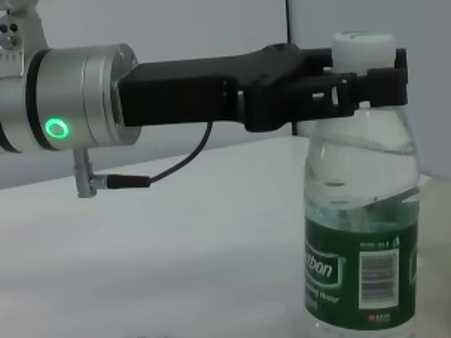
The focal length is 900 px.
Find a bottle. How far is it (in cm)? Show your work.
Pixel: (360, 191)
Edge pixels: (305, 237), (415, 241)
Size in the image = √((415 - 305)² + (241 - 237)²) = 110 px
True size ≈ 5.7 cm
Distance = focal length · true size / size in the image = 900 · 5.7 / 110 = 46.6 cm
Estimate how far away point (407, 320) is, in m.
0.47
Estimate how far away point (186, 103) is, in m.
0.48
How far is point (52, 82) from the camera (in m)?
0.50
